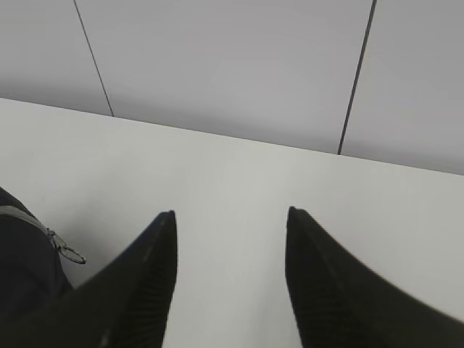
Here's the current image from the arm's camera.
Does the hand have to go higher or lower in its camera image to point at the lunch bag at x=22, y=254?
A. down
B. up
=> A. down
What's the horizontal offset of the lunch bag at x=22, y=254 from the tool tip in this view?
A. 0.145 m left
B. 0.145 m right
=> A. 0.145 m left
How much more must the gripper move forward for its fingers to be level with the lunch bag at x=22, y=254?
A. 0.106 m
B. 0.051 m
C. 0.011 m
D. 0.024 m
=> A. 0.106 m
